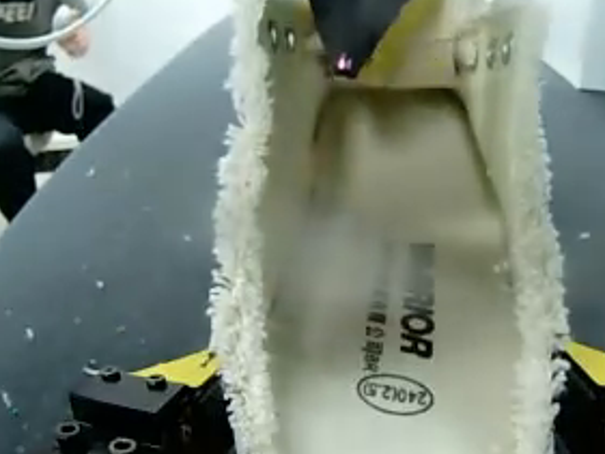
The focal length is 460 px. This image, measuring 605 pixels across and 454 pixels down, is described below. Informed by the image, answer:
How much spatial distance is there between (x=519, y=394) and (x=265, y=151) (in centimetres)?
7.9

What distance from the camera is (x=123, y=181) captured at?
24.3 centimetres

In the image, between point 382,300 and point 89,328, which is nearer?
point 382,300

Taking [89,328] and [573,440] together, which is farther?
[89,328]

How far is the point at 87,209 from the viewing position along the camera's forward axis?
0.732 feet

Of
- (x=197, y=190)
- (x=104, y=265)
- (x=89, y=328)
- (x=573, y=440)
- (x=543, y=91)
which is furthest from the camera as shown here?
(x=543, y=91)

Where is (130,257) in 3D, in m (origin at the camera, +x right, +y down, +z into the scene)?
(-0.076, 0.014, 0.189)

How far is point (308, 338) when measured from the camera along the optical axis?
0.116 m

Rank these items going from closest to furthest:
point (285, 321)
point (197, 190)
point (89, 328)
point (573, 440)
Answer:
1. point (573, 440)
2. point (285, 321)
3. point (89, 328)
4. point (197, 190)

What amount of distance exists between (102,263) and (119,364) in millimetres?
58

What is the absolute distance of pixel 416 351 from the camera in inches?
4.34

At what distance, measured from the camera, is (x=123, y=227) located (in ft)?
0.680

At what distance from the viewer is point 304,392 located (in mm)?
101

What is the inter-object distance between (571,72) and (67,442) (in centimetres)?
40.9

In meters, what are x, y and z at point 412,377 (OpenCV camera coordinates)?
(0.025, 0.037, 0.103)

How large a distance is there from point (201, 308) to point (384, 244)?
0.228ft

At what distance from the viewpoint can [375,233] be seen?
0.149 m

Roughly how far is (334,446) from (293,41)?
0.115 meters

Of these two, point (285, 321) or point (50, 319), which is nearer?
point (285, 321)

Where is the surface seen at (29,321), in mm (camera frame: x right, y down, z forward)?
(-114, 40, 160)

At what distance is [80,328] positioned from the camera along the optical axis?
0.157m

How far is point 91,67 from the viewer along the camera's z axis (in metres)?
1.523

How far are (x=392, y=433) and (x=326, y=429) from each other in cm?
1.4
